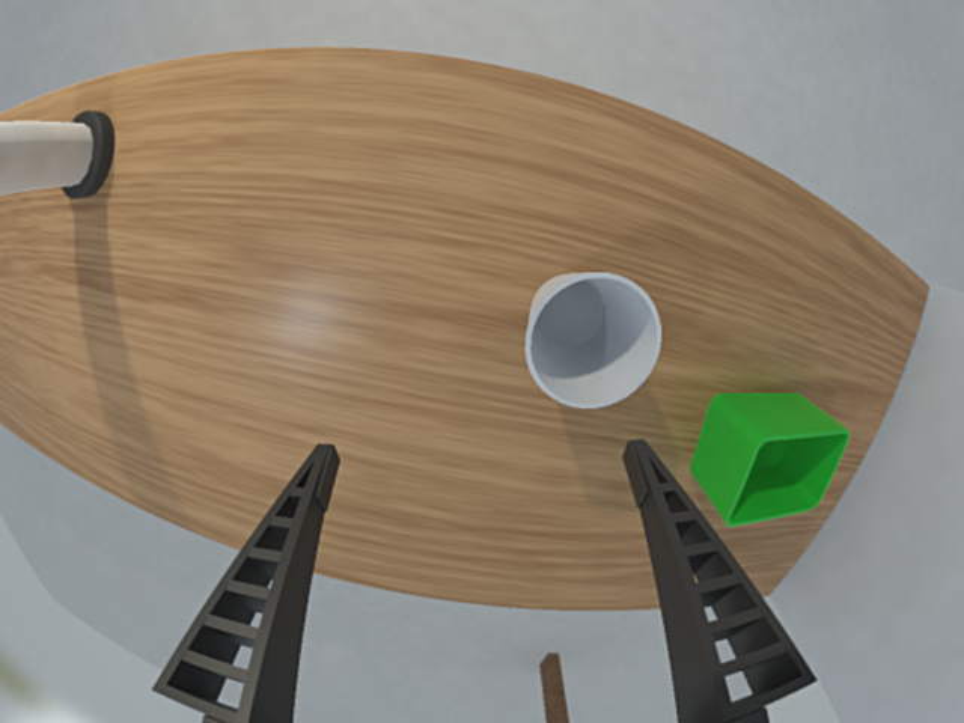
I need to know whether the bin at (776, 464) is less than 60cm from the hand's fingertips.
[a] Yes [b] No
a
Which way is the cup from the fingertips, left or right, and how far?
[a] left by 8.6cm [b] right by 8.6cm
b
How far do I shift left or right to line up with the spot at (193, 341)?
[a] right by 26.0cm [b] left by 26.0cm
b
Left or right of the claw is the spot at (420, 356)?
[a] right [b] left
b
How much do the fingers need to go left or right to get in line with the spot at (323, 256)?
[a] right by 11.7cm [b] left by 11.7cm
b
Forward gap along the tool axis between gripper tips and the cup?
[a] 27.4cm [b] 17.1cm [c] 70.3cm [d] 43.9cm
b
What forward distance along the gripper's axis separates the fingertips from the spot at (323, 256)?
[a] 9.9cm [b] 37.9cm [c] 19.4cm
c
